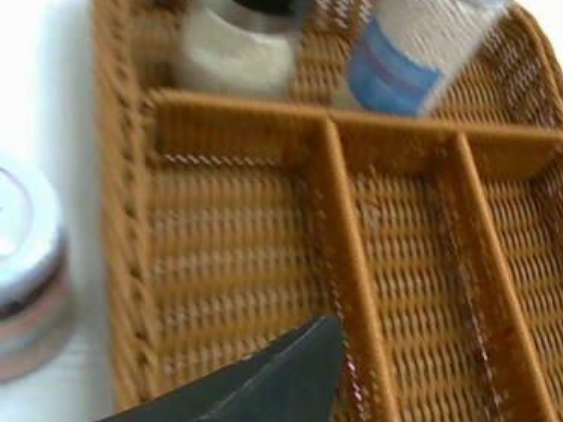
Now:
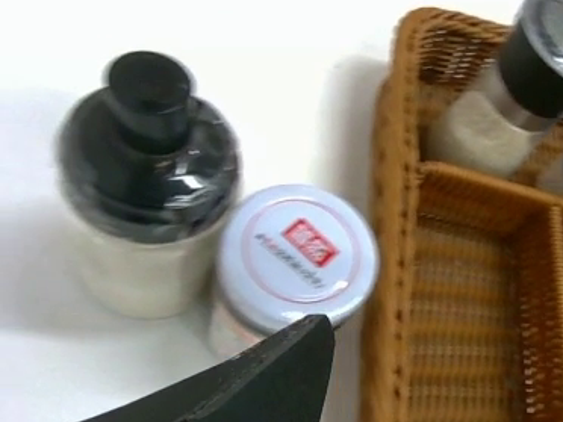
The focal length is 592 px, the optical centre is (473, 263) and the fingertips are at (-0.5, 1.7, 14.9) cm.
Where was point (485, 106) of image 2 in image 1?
[220, 21]
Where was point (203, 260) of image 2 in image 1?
out of view
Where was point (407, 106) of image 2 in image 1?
[117, 31]
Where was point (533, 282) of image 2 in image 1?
[325, 209]
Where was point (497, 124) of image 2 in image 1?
[243, 41]
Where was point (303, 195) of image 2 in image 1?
out of view
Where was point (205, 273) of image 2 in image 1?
out of view
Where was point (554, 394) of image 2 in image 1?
[360, 322]
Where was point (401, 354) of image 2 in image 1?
[145, 316]
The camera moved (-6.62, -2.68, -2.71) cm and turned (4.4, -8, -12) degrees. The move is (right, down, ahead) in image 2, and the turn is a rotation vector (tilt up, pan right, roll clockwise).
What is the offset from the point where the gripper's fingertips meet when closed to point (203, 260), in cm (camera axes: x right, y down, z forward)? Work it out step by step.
Same point in image 1: out of view, so can't triangulate
Depth by eye ~ 24.4 cm
Right of the camera = (x - centre x) * depth / focal length = (203 - 473) * 24.4 / 592 = -11.1 cm
Down from the camera = (y - centre y) * depth / focal length = (260 - 263) * 24.4 / 592 = -0.1 cm
Offset = (right, down, depth) - fingertips = (-11.1, -0.1, 24.4) - (-0.5, 1.7, 14.9) = (-10.6, -1.8, 9.5) cm
Would closing now pinch that exact spot? no
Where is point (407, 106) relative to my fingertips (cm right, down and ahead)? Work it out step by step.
Same point in image 1: (117, 31)
Lens distortion: small
With the camera's turn undone = (117, 31) rotated by (-4.4, 8, 12) degrees = (274, 41)
Shift in x = 274 - 407 = -133 px
Pixels from centre = 274 - 473 = -199 px
Depth = (focal length * move right - pixels from centre * move ahead) / shift = (592 * (-6.62) - (-199) * (-2.71)) / (-133) = (-3919.04 - 539.29) / (-133) = -4458.33 / (-133) = 33.5 cm
Right of the camera = (x - centre x) * depth / focal length = (407 - 473) * 33.5 / 592 = -3.7 cm
Down from the camera = (y - centre y) * depth / focal length = (106 - 263) * 33.5 / 592 = -8.9 cm
Offset = (right, down, depth) - fingertips = (-3.7, -8.9, 33.5) - (-0.5, 1.7, 14.9) = (-3.2, -10.6, 18.6) cm
Would closing now pinch that exact spot? no
